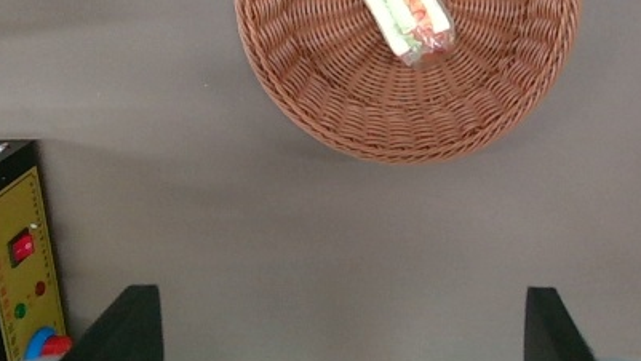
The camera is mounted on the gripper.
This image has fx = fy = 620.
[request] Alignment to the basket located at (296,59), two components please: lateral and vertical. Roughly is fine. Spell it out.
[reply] three inches to the left / one inch up
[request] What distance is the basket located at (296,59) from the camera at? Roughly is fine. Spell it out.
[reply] twenty-two inches
